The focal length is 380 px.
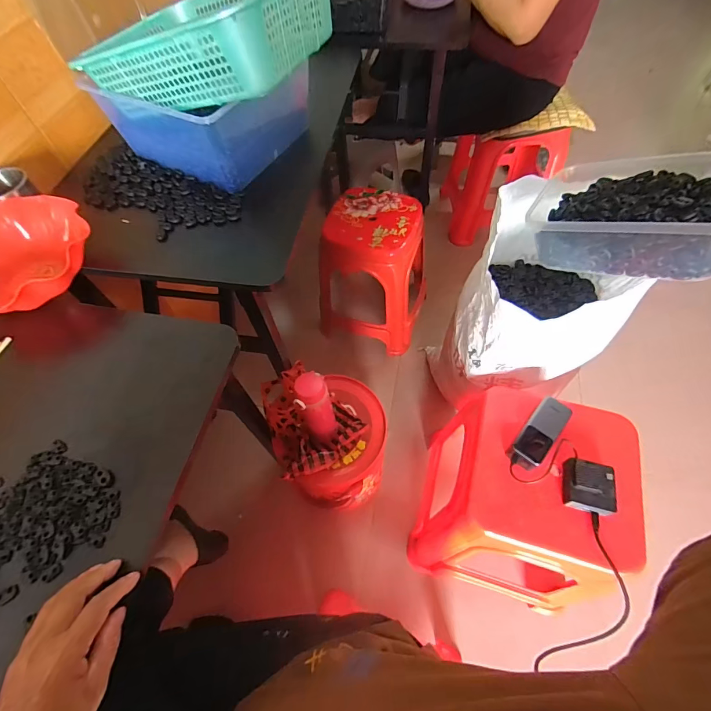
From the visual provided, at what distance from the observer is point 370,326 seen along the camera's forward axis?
1.32 metres

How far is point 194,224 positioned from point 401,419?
835 millimetres

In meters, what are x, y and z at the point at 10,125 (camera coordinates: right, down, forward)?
(-0.607, -0.404, 0.666)

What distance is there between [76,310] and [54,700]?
0.49 meters

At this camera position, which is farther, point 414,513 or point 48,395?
point 414,513

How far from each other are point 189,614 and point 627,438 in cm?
114.2

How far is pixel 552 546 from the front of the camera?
0.62m

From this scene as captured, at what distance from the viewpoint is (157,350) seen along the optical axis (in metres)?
0.52

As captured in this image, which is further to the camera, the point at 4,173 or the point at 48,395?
the point at 4,173

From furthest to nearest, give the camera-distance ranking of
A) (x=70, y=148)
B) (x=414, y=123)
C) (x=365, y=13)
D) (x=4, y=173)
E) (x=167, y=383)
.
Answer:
(x=414, y=123) > (x=365, y=13) > (x=70, y=148) > (x=4, y=173) > (x=167, y=383)

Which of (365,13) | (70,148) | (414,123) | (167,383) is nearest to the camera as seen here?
(167,383)

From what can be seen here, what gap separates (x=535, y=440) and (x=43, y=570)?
27.47 inches

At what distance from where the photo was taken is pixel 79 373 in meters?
0.52

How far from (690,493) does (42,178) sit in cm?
166.6

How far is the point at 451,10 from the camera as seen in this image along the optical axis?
3.726 feet

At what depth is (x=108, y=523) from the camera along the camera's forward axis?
1.336 feet

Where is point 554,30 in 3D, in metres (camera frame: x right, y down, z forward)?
(0.565, -0.924, 1.077)

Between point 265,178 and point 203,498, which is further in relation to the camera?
point 203,498

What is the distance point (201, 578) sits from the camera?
3.484 feet

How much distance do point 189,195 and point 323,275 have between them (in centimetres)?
53.7

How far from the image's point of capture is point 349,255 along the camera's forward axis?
1091mm

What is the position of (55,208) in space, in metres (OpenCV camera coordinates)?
(-0.471, -0.230, 0.595)

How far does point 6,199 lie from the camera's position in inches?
24.06
